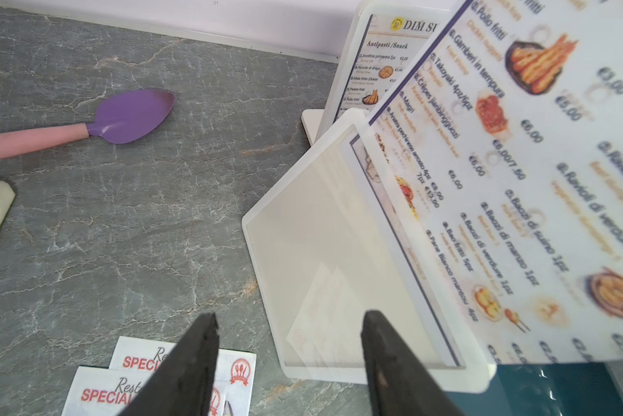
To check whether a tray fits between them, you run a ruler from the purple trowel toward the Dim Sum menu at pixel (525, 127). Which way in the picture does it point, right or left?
right

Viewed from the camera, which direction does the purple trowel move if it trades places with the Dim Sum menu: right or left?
right

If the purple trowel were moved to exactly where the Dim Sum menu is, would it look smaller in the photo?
no

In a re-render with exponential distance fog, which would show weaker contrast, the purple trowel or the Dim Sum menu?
the purple trowel

